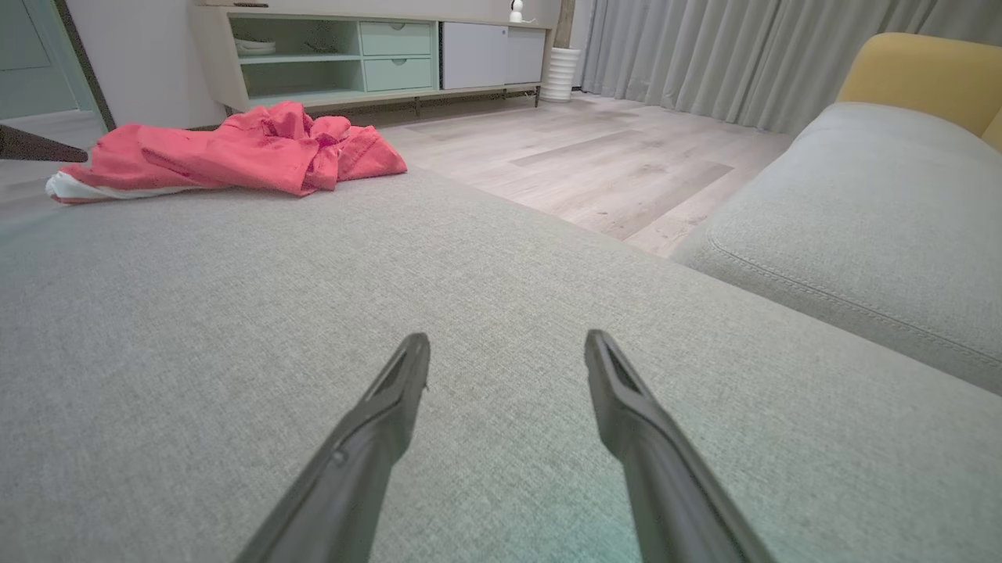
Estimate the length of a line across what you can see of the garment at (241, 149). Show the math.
Actual size ~ 27.1 cm
Endpoints: (92, 155), (390, 145)
Apparent size = sqrt((390 - 92)**2 + (155 - 145)**2) = 298 px
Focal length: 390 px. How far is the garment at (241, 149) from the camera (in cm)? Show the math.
Distance from the camera = focal length * actual size / apparent size = 390 * 27.1 / 298 = 35.5 cm
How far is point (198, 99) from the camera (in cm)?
163.3
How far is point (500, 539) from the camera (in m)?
0.12
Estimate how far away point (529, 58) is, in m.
2.49
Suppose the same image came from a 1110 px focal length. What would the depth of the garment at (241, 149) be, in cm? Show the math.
Distance from the camera = focal length * actual size / apparent size = 1110 * 27.1 / 298 = 100.9 cm
